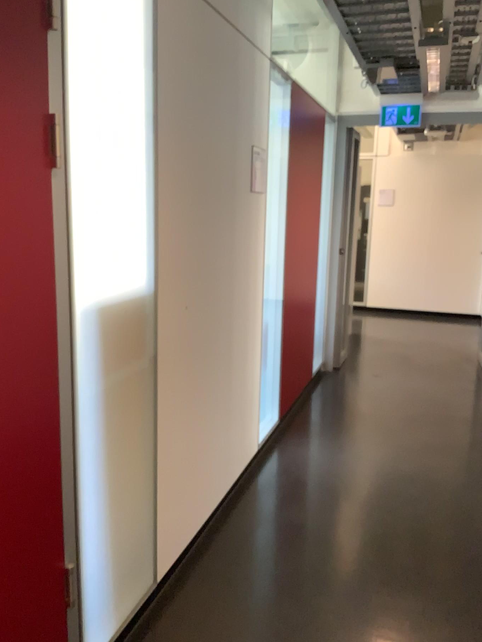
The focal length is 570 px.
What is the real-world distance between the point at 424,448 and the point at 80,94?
2878 millimetres

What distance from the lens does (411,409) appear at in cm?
415

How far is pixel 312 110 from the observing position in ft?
12.2

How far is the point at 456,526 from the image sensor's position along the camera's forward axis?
2.64m

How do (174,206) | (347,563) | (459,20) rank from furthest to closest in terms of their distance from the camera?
1. (459,20)
2. (347,563)
3. (174,206)

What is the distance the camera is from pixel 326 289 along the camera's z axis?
191 inches

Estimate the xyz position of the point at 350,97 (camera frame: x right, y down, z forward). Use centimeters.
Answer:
(90, -184, 468)

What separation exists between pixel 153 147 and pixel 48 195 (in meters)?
0.57

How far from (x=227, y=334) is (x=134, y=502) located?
3.13 ft

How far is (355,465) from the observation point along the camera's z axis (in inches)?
128

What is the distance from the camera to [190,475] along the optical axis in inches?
91.7

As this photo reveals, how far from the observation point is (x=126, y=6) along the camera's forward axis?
1.58m

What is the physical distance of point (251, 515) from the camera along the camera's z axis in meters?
2.70

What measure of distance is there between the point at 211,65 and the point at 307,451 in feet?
7.22

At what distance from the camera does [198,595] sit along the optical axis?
2.14 meters

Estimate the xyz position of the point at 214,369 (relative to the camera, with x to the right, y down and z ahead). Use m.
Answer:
(-0.12, 0.21, 2.50)

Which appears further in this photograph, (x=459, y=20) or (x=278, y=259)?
(x=278, y=259)

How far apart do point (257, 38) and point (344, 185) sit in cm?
241

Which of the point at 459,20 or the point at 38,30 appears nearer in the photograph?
the point at 38,30

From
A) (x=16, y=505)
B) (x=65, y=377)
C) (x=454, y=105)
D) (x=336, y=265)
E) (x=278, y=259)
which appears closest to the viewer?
(x=16, y=505)

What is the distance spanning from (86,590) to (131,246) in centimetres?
100

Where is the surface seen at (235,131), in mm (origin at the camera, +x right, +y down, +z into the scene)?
(-23, -831, 2507)

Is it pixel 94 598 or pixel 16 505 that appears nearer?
pixel 16 505
